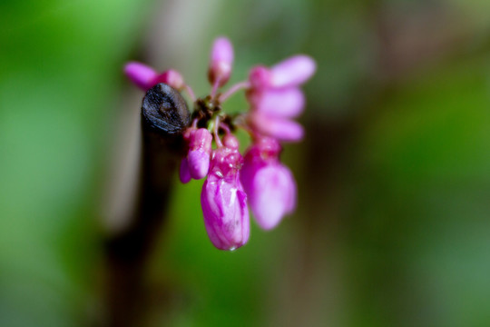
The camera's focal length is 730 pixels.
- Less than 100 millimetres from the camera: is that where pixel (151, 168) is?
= Yes
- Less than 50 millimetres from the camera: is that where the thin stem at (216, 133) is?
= No
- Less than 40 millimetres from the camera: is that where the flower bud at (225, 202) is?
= No
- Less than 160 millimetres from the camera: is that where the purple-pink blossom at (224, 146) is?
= Yes
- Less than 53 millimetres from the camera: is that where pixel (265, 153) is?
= No
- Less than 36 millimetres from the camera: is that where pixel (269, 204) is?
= No
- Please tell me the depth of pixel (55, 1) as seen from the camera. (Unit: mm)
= 100
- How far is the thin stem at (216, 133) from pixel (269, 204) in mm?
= 10
